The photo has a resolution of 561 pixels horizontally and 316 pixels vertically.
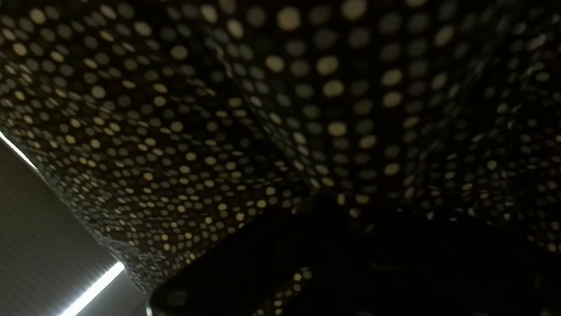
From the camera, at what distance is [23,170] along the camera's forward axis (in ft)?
3.90

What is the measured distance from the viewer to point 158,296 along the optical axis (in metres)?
0.08

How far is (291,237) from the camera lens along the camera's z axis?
0.375ft

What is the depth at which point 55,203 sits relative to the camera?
1.19 metres
